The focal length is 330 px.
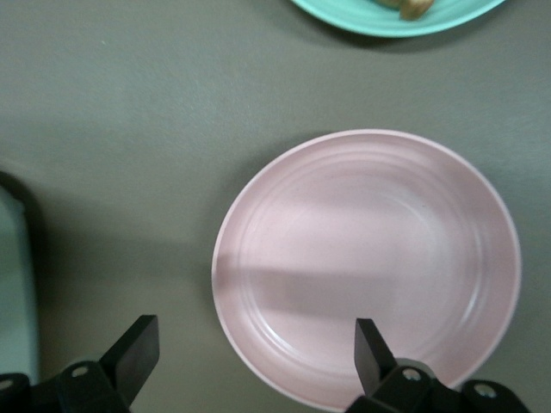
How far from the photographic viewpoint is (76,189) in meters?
0.242

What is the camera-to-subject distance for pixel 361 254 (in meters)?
0.241

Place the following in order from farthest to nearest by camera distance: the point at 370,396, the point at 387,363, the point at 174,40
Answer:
the point at 174,40
the point at 387,363
the point at 370,396

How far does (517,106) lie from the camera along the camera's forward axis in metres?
0.216

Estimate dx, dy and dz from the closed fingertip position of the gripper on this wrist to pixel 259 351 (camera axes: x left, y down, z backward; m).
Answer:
(0.003, 0.042, -0.080)

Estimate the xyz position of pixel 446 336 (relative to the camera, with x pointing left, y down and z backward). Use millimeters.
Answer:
(-126, 95, -249)

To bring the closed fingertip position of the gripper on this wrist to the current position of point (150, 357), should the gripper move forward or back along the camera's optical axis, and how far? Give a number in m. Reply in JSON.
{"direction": "back", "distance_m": 0.021}

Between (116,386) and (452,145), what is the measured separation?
230 mm

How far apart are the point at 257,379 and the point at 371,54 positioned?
255mm

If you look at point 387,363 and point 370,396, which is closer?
point 370,396

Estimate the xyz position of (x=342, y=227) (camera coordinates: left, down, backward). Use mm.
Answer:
(-46, 12, -238)

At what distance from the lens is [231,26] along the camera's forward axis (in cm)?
21.4

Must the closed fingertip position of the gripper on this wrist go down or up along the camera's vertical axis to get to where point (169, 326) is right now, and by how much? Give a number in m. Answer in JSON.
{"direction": "down", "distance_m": 0.029}

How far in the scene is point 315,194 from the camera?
0.233 meters

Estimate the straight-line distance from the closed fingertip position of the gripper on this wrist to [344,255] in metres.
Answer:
0.102

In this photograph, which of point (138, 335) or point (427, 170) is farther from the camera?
point (427, 170)

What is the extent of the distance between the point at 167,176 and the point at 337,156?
4.73 inches

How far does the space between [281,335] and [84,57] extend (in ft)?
0.792

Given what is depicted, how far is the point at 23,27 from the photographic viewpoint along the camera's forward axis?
0.221 m

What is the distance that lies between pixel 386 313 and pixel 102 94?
257 mm

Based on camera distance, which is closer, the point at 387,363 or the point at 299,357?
the point at 387,363

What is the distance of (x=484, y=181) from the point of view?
0.210 m

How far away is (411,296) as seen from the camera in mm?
245

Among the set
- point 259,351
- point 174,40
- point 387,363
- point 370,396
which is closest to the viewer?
point 370,396

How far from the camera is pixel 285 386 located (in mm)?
242

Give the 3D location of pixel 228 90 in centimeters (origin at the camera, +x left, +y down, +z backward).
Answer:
(3.3, -8.0, -22.3)

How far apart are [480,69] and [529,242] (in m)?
0.125
